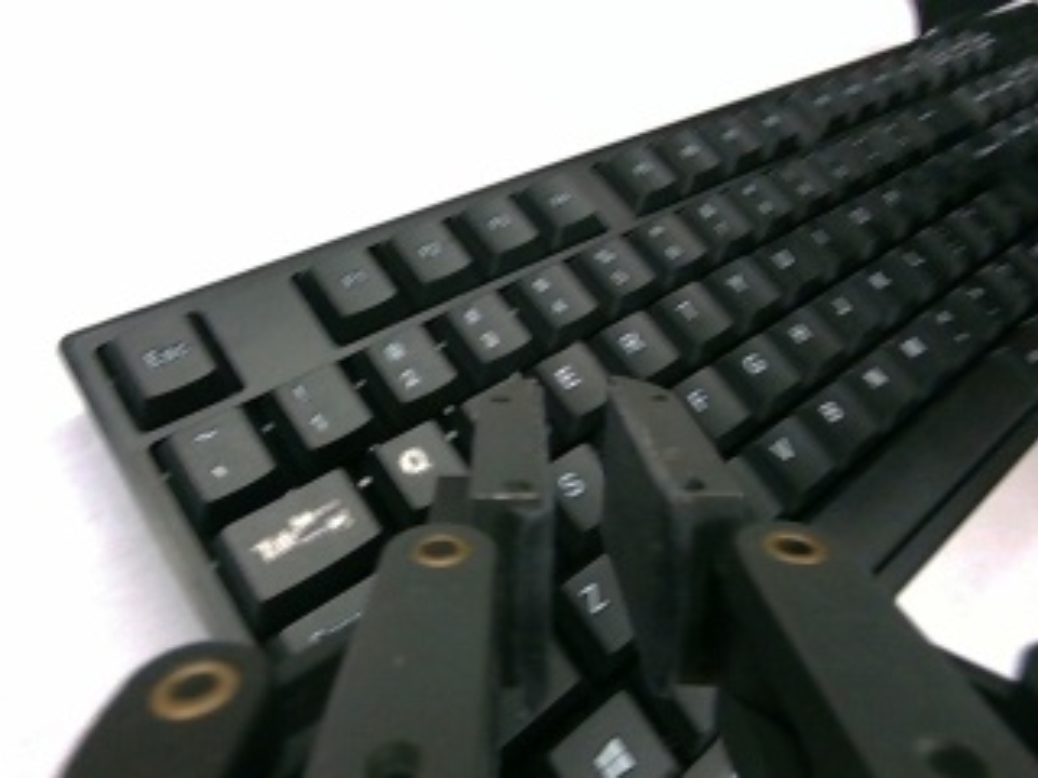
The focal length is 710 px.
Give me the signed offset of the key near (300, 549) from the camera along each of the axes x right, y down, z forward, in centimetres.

(-3.4, 2.6, 11.3)

